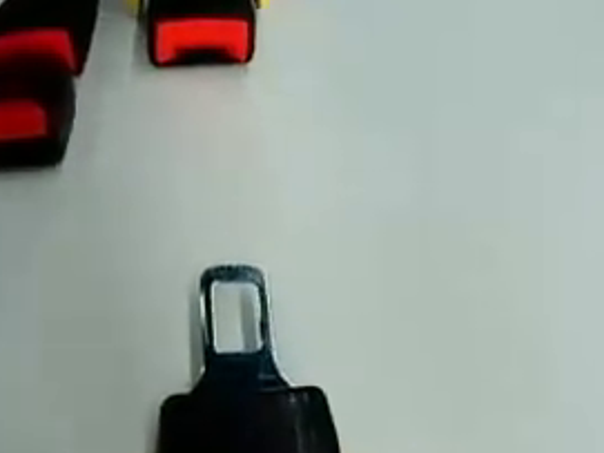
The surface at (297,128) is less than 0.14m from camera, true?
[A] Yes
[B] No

B

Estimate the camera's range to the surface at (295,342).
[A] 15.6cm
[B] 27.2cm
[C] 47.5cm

A

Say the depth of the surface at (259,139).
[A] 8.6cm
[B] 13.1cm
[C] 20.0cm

C

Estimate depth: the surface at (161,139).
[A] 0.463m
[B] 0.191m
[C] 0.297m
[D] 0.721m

B

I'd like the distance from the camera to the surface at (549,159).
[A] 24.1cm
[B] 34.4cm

A

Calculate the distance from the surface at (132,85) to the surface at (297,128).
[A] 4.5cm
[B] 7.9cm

B

